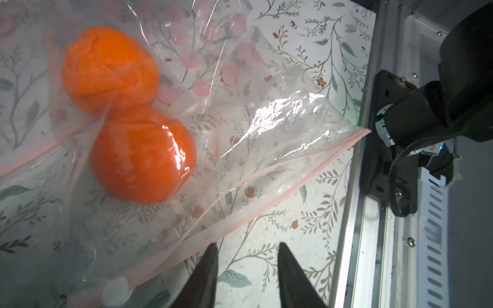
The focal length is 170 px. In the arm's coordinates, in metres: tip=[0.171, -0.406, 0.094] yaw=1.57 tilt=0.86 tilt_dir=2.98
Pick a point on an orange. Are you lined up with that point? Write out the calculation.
Orange: pixel (110, 72)
Spot straight below the gripper: (231, 240)
Error right in the image: about -0.100 m
Error up in the image: about 0.112 m
Image right, in the arm's axes = (cos(yaw), sin(yaw)) = (cos(1.57), sin(1.57)) = (0.001, 1.000)
Image up, in the arm's axes = (-sin(yaw), cos(yaw)) = (-1.000, 0.001)
Move = error right * image right + error up * image up = -0.100 * (0.001, 1.000) + 0.112 * (-1.000, 0.001) = (-0.112, -0.100) m
Target = tip + move = (0.171, -0.406) + (-0.112, -0.100) = (0.059, -0.506) m
Length of the move = sqrt((-0.112)^2 + (-0.100)^2) = 0.150 m
Lined up (within 0.02 m)? 0.150 >= 0.02, so no
